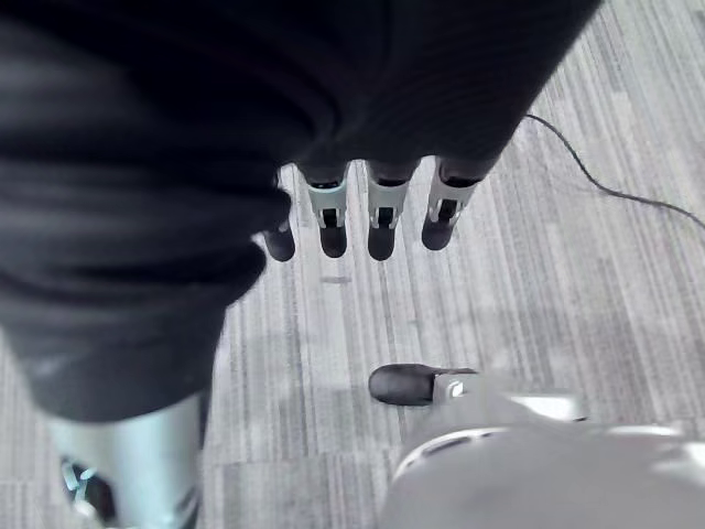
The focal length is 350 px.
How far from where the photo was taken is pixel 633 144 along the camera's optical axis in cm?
66.0

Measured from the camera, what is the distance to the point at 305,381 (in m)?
0.616

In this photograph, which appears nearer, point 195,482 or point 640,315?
point 195,482

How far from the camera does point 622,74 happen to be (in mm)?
690

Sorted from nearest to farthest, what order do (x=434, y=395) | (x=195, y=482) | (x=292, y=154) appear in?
(x=292, y=154) < (x=195, y=482) < (x=434, y=395)

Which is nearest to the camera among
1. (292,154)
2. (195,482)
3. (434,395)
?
(292,154)

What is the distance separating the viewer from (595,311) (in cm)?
59.9

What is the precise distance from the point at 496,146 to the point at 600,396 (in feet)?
2.149

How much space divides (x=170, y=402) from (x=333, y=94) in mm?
67

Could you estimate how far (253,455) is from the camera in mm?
613

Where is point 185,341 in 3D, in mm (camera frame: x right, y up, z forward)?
(-29, -12, 67)

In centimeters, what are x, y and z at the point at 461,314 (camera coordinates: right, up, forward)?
(21.9, -5.9, 61.4)

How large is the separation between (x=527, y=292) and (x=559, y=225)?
140mm

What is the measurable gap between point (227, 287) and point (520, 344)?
0.634 metres

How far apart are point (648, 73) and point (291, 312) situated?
848mm

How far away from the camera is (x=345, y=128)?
79 mm

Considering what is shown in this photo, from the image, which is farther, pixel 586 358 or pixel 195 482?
pixel 586 358

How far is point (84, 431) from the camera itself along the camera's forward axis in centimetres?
6.4

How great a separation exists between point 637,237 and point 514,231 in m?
0.205

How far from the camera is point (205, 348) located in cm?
7.4

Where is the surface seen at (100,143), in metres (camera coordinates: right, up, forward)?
(-0.033, 0.019, 0.048)

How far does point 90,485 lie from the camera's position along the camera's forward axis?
0.069 metres
